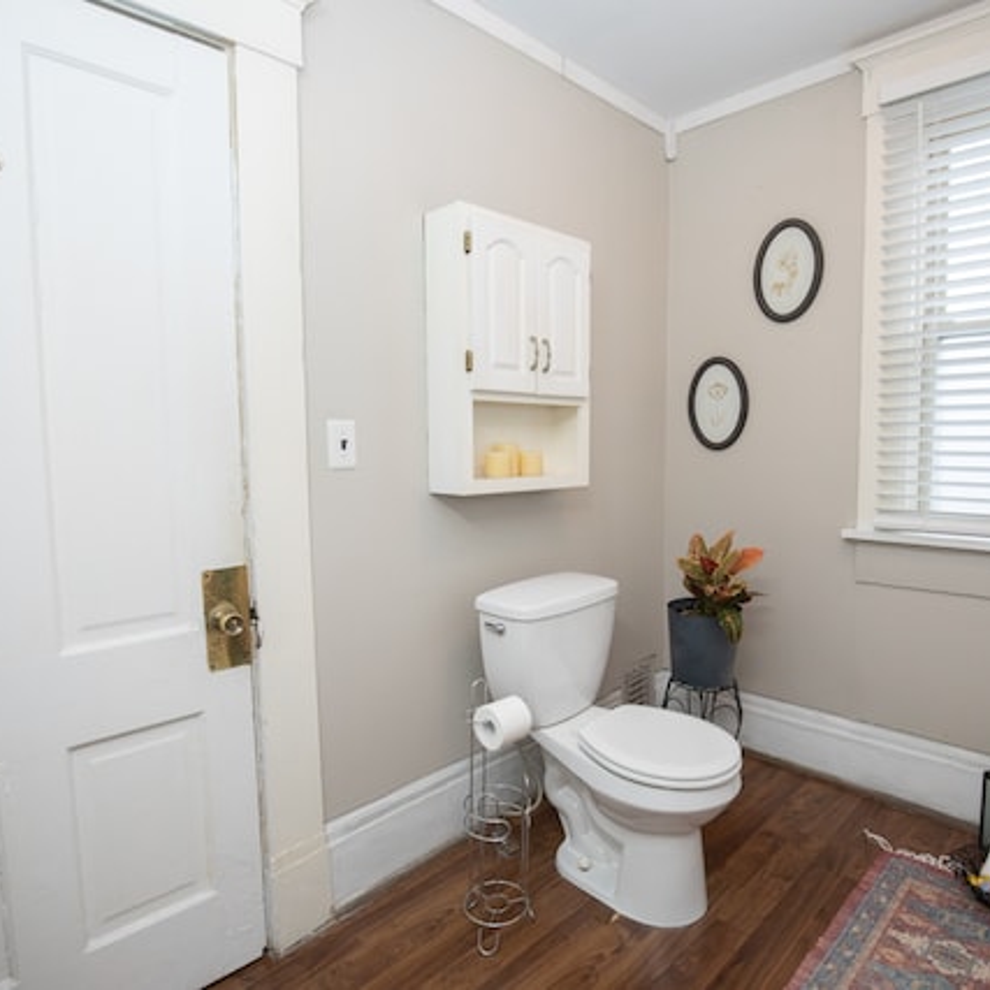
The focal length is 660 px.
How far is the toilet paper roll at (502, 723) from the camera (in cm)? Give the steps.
Edges: (474, 737), (529, 709)
Physical size ≈ 16.7 cm
Size in the image = √((529 - 474)² + (737 - 709)²) = 62 px
Distance = focal length × physical size / size in the image = 660 × 16.7 / 62 = 177.8 cm
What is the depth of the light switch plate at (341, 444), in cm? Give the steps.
Edges: (340, 418), (341, 469)
Physical size ≈ 13.2 cm
Size in the image = √((341 - 340)² + (469 - 418)²) = 51 px
Distance = focal length × physical size / size in the image = 660 × 13.2 / 51 = 170.8 cm
